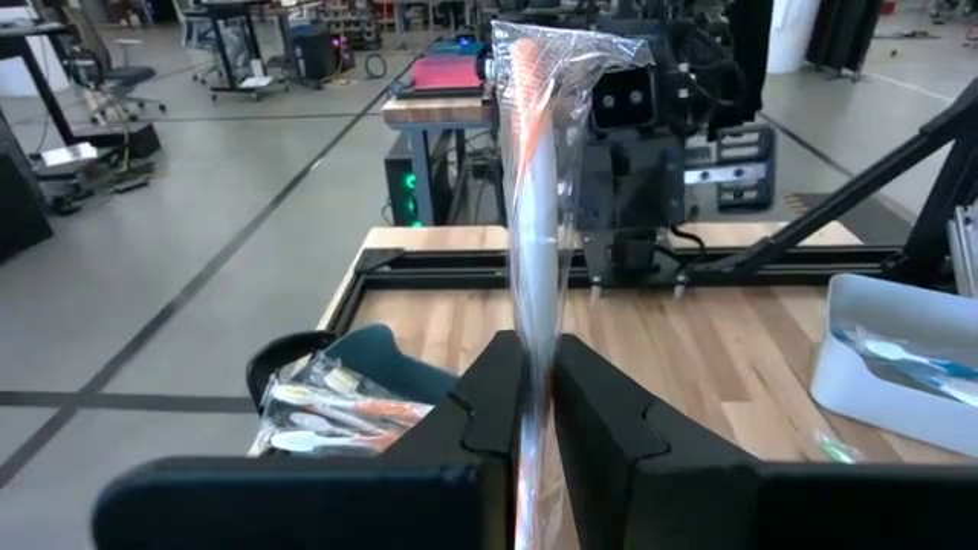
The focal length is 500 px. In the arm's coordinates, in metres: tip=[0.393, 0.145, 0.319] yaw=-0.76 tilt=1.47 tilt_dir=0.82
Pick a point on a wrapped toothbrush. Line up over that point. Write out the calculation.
Wrapped toothbrush: at (534, 229)
Where the gripper would land: (537, 365)
Gap right in the picture ≈ 0.001 m
Gap up in the picture ≈ 0.001 m
Picture right, in the arm's axes = (cos(yaw), sin(yaw)) = (cos(-0.76), sin(-0.76)) = (0.725, -0.689)
Picture up, in the arm's axes = (-sin(yaw), cos(yaw)) = (0.689, 0.725)
Move = gap right · picture right + gap up · picture up = 0.001 · (0.725, -0.689) + 0.001 · (0.689, 0.725) = (0.001, 0.000) m
New position = tip + move = (0.393, 0.145) + (0.001, 0.000) = (0.394, 0.145) m
Distance to move = √(0.001² + 0.000²) = 0.001 m
Lined up already (within 0.02 m)? 0.001 < 0.02, so yes
